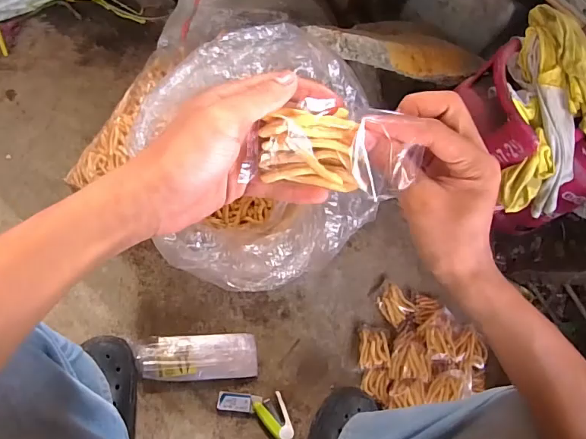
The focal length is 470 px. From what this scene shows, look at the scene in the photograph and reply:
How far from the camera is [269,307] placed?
31.52 inches

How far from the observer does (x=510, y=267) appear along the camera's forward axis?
3.495 ft

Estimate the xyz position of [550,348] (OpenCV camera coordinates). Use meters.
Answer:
(0.190, 0.087, 0.290)

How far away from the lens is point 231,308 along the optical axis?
0.78 meters

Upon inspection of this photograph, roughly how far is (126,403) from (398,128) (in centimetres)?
57.3

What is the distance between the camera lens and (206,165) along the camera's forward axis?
24.5 centimetres

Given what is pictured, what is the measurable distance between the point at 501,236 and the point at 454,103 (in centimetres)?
86.6

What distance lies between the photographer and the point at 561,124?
2.027 feet

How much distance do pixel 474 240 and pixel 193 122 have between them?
0.19m

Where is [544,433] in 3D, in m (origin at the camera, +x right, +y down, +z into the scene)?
(0.214, 0.164, 0.310)

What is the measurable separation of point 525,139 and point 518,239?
1.760 feet

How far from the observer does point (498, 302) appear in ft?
0.97

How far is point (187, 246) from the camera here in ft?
1.94

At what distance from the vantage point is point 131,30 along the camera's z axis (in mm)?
907

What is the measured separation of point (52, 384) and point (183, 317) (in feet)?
1.58

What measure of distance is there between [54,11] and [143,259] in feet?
2.06

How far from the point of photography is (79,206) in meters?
0.23

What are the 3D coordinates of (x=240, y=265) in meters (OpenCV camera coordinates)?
(-0.073, 0.064, 0.647)
